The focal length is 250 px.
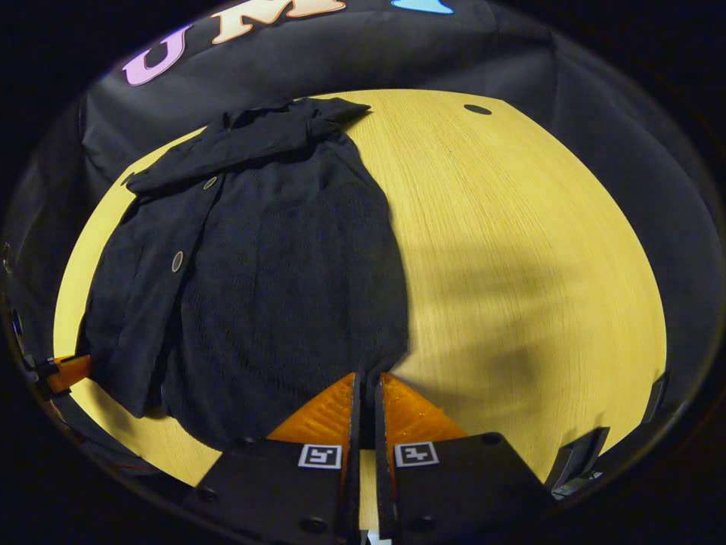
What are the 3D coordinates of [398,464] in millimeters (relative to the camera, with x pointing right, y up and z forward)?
(12, -67, 55)

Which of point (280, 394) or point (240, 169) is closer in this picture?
point (280, 394)

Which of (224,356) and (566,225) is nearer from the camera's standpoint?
(224,356)

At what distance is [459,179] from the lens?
0.21 m

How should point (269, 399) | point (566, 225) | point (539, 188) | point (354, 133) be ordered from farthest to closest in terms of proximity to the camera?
point (354, 133) > point (539, 188) > point (566, 225) > point (269, 399)

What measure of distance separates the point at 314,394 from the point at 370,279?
8.9 cm

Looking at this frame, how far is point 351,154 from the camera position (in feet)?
0.77

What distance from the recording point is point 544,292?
0.15 m

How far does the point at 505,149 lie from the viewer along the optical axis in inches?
9.88

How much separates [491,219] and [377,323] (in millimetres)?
134

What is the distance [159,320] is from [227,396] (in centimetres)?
9.6

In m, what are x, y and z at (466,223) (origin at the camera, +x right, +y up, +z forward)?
(0.081, 0.045, 0.182)

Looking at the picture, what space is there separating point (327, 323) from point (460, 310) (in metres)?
0.09

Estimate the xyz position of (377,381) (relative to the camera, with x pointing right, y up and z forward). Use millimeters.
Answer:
(9, -68, 125)

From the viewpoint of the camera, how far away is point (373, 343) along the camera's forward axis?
0.14 metres

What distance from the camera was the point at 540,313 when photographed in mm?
141

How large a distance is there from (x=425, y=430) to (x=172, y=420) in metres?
0.21

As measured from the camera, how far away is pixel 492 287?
0.15 m

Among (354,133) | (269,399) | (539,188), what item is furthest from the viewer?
(354,133)

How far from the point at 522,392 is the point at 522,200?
18.8cm

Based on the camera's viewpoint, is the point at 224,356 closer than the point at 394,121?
Yes

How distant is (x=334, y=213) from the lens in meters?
0.19

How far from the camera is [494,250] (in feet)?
0.55
